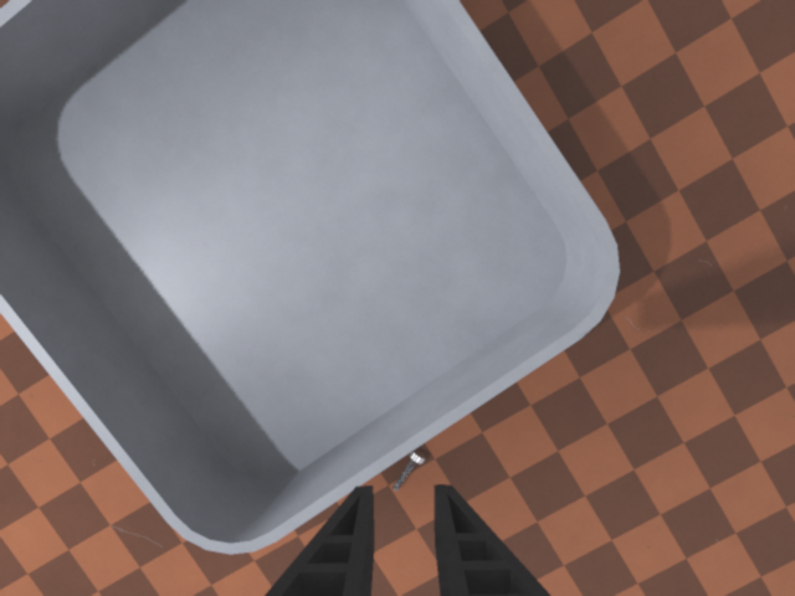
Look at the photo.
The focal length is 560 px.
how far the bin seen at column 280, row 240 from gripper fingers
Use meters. 0.22 m away.
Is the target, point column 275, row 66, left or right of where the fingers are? Left, I think.
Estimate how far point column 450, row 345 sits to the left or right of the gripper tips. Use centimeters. Best guess: 3 cm right.
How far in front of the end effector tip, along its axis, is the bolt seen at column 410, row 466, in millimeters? Roughly 197 mm.
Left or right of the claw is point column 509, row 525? Right, as far as I can tell.
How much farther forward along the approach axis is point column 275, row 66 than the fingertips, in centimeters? About 20 cm, forward only.
